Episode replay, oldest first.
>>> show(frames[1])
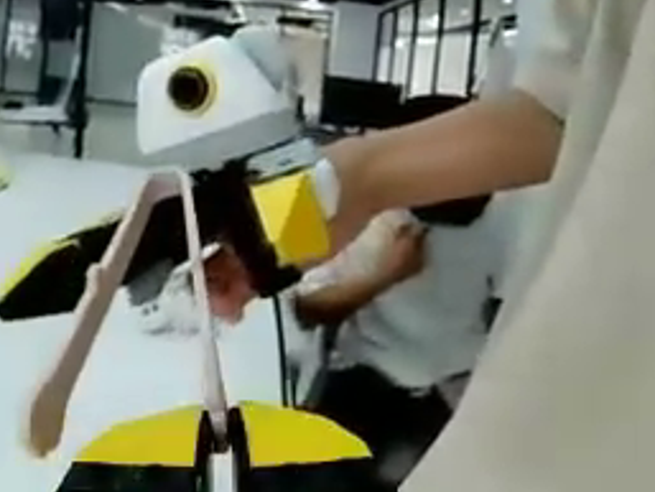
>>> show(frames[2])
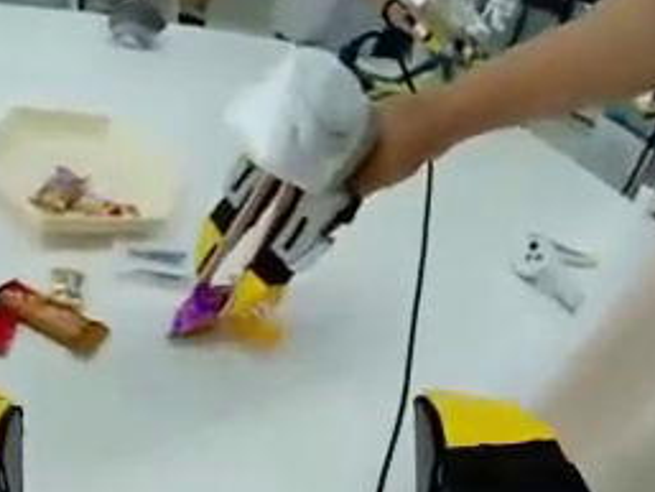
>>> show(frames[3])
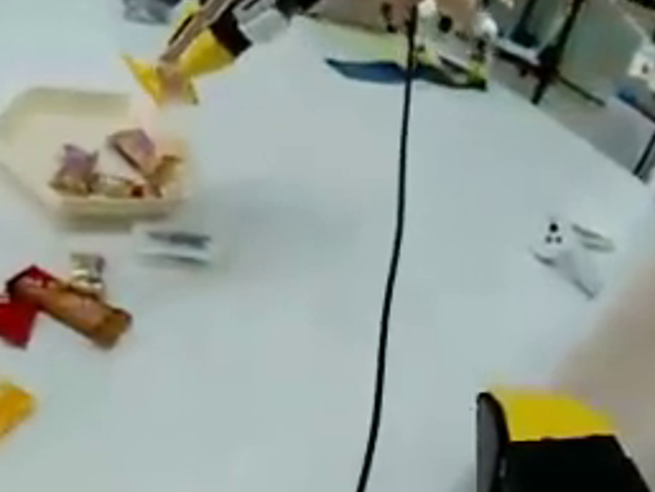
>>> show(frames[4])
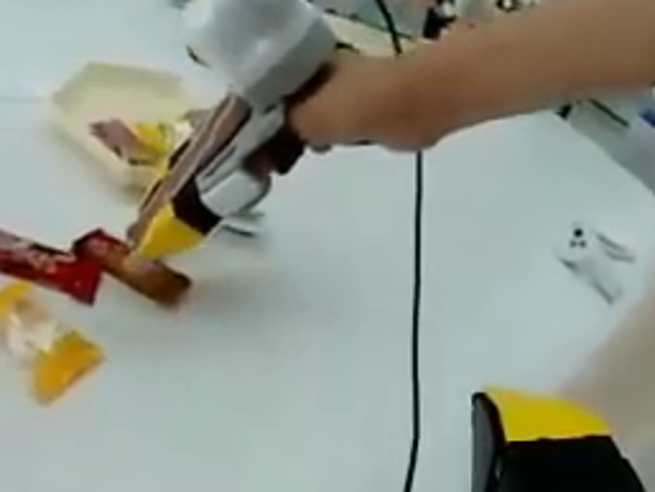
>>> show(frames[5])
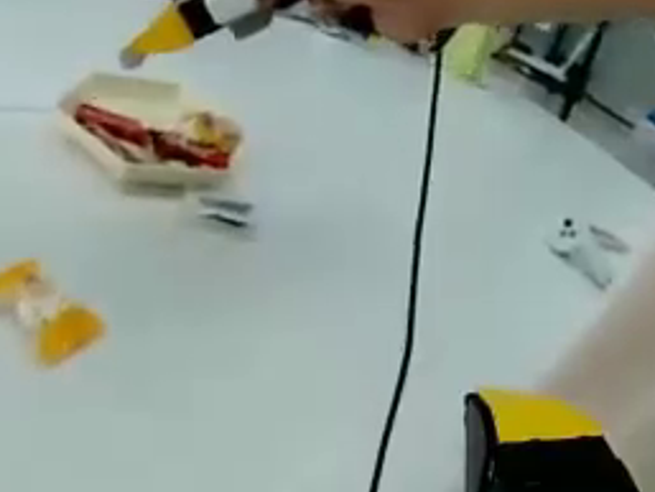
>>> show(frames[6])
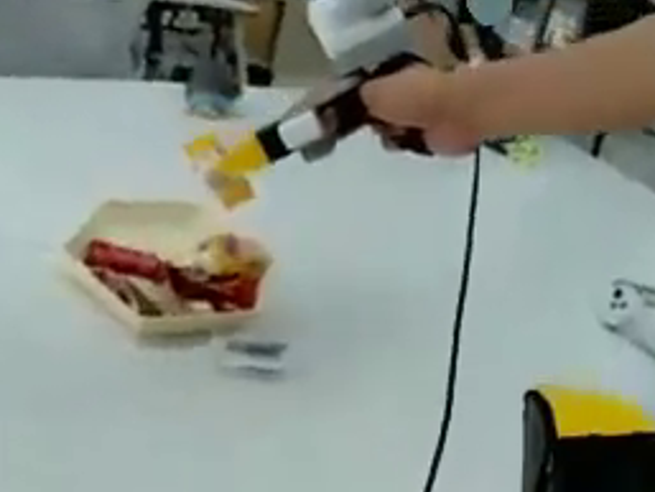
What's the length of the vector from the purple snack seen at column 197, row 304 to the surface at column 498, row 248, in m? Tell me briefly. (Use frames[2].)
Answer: Best guess: 0.547 m.
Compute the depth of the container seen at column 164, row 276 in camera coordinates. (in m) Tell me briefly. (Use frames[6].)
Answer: Maybe 0.524 m.
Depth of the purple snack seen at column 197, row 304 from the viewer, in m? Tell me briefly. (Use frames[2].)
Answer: About 0.406 m from the camera.
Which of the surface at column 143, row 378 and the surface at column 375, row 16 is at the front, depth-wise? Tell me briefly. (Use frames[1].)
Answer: Should be the surface at column 143, row 378.
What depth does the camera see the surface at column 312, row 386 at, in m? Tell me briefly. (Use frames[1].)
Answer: Maybe 1.223 m.
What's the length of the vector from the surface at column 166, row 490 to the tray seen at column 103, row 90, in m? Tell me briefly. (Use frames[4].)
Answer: Close to 0.435 m.
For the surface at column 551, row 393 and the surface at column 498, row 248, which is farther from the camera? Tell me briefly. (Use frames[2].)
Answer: The surface at column 498, row 248 is further.
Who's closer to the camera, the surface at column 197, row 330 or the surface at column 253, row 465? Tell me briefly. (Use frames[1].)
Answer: The closer one is the surface at column 253, row 465.
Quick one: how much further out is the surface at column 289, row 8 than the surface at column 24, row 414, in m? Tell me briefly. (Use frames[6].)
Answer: Estimated 4.168 m.
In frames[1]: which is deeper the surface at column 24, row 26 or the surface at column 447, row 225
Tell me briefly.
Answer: My answer is the surface at column 24, row 26.
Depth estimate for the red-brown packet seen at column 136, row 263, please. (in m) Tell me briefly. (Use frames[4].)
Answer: The depth is 0.370 m.
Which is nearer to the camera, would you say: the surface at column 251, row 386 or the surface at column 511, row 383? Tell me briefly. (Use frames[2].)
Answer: The surface at column 251, row 386, it seems.
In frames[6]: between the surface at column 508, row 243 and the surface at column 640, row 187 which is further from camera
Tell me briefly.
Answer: Farther: the surface at column 640, row 187
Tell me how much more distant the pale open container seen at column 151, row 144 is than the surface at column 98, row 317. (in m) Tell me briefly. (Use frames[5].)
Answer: Approximately 0.186 m.
